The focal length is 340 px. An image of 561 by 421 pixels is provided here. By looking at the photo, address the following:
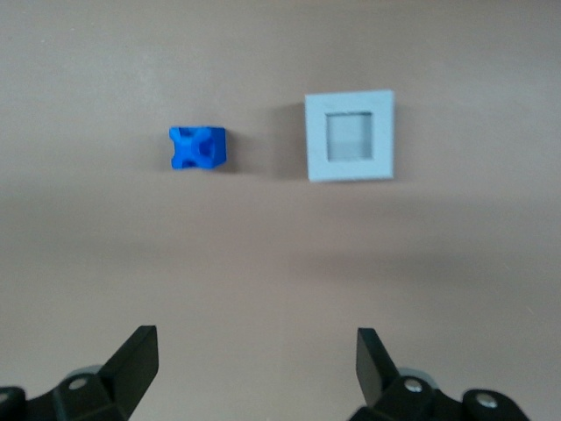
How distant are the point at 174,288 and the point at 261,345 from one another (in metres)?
0.152

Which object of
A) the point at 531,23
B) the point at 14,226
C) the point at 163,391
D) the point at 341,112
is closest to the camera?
the point at 341,112

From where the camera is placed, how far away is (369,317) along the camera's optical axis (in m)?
0.487

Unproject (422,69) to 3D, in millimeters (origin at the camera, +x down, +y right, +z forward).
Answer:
(-175, 171, 416)

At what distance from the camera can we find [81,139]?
0.441 meters

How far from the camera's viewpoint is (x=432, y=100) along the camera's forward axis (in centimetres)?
42.4

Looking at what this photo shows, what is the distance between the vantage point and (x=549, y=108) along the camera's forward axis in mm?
423

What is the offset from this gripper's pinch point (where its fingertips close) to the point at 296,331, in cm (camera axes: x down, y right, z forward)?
(12.4, 2.8, 33.9)

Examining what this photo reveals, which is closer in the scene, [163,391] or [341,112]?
[341,112]

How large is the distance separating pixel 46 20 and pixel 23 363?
0.491m

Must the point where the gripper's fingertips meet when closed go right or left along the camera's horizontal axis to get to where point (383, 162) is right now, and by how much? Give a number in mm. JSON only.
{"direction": "right", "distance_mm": 117}

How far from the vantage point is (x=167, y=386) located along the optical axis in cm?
51.8

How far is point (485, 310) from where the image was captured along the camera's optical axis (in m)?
0.482

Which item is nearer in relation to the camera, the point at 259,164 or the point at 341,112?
the point at 341,112

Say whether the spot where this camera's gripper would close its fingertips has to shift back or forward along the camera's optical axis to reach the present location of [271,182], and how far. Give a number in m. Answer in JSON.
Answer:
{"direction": "forward", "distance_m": 0.294}

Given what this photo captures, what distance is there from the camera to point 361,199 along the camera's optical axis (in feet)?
1.481

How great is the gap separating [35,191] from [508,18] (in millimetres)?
645

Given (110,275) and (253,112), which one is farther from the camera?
(110,275)

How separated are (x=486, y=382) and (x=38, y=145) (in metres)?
0.723

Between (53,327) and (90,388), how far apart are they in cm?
51.4

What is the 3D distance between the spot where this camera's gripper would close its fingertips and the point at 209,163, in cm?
24.5

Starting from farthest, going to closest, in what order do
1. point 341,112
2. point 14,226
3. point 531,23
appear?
point 14,226 > point 531,23 > point 341,112

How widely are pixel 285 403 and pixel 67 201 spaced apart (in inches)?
17.17

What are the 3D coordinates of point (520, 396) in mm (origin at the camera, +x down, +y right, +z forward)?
(282, 358, 508)

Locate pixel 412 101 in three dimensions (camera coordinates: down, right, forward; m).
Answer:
(-0.139, 0.161, 0.424)

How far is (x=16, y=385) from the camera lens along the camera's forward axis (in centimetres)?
52.1

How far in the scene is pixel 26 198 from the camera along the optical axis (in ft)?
1.505
